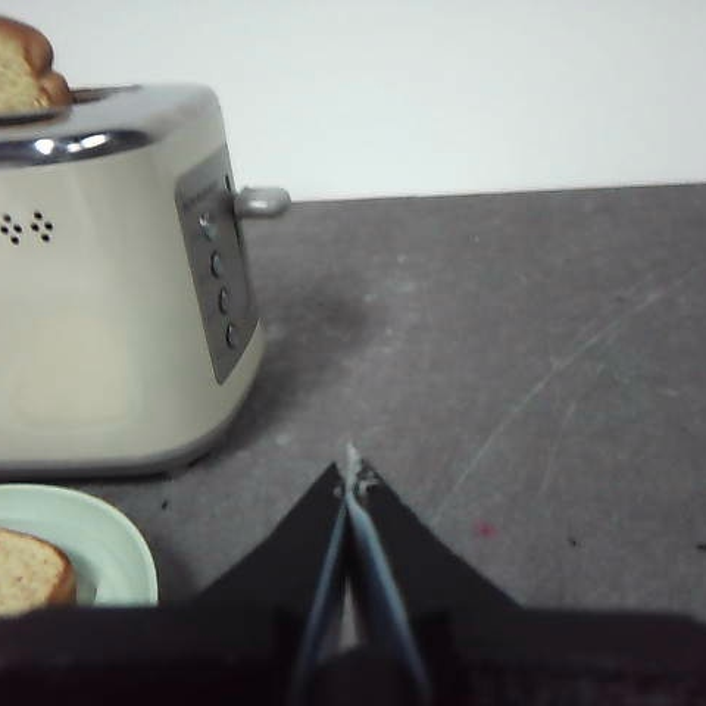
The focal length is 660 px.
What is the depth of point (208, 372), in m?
0.338
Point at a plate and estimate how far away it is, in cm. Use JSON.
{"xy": [105, 537], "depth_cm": 29.8}
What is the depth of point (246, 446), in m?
0.372
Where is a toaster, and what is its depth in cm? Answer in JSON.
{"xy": [61, 281], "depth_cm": 28.6}
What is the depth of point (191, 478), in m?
0.351
